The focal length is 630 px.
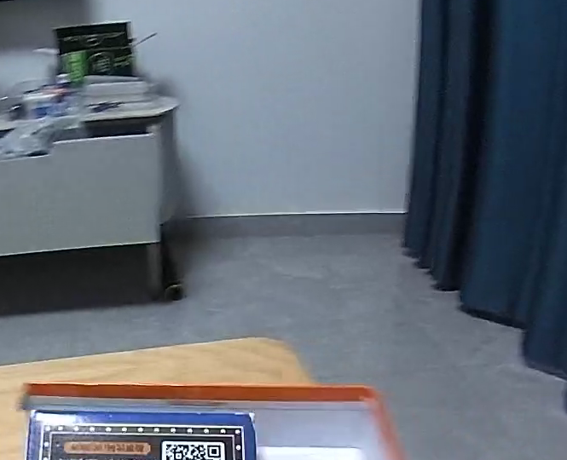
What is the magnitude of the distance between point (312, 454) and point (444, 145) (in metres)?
1.30

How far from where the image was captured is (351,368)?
1.24m

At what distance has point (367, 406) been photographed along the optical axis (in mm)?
391

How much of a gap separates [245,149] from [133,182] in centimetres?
55.5

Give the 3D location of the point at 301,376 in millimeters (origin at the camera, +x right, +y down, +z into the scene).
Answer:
(15, 113, 493)

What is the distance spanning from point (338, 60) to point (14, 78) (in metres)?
0.85

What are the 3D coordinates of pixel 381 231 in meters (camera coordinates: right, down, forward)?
(0.297, -0.004, 1.924)

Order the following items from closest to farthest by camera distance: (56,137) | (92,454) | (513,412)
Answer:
(92,454)
(513,412)
(56,137)

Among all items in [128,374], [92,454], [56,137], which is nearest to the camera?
[92,454]

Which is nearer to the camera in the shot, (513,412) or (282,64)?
(513,412)

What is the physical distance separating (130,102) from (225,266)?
49.2 cm

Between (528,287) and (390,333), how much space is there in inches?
13.52

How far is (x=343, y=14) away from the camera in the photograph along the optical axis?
167.9cm

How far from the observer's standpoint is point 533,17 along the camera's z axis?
123.3cm

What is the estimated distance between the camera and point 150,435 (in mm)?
132

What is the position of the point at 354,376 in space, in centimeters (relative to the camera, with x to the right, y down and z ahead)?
(14.1, 27.5, 120.8)

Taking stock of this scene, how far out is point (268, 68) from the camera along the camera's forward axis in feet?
5.55

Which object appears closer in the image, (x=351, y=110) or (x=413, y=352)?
(x=413, y=352)

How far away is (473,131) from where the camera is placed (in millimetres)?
1486

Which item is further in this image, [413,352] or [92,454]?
[413,352]

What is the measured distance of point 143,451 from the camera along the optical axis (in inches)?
5.08

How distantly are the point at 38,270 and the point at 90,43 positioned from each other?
606 millimetres

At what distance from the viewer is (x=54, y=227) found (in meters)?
1.24
